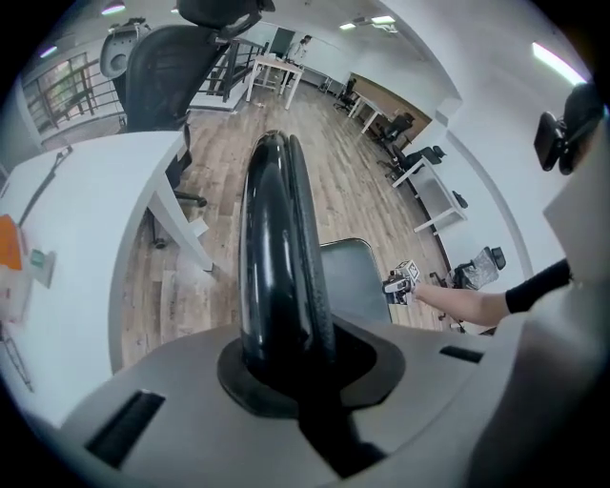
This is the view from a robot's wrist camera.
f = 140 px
Query: The surface at (227, 315) and the surface at (316, 169): distance, in feet? Just the number.
Result: 5.2
Query: The surface at (336, 185) and the surface at (341, 216): distance, in feet? Just the number.
Result: 1.4
Query: The surface at (209, 178) and the surface at (199, 291): distance, in feet? Just the number.
Result: 2.8
Query: the depth at the surface at (316, 169), in feet? Just the number.
Result: 5.1
Query: Judging by depth only, is the surface at (209, 178) nearer to the viewer than the surface at (227, 315)?
Result: No.
